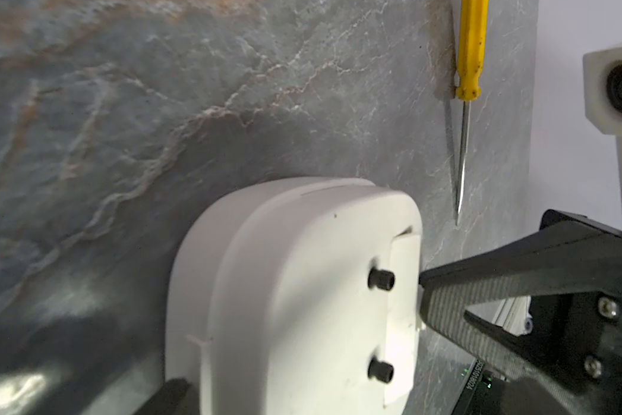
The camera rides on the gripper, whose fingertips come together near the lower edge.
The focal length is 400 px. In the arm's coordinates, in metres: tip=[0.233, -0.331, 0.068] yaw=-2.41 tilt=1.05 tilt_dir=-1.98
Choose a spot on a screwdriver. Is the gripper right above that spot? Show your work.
Screwdriver: at (476, 0)
Spot straight below the gripper: (305, 382)
Error right in the picture ≈ 0.197 m
Error up in the picture ≈ 0.137 m
Picture right, in the arm's axes = (cos(yaw), sin(yaw)) = (cos(-2.41), sin(-2.41)) = (-0.744, -0.668)
Picture up, in the arm's axes = (-sin(yaw), cos(yaw)) = (0.668, -0.744)
Move = error right × picture right + error up × picture up = 0.197 × (-0.744, -0.668) + 0.137 × (0.668, -0.744) = (-0.055, -0.234) m
Target = tip + move = (0.233, -0.331) + (-0.055, -0.234) = (0.178, -0.565) m
Distance to move = √((-0.055)² + (-0.234)²) = 0.240 m
Lined up (within 0.02 m)? 0.240 ≥ 0.02, so no
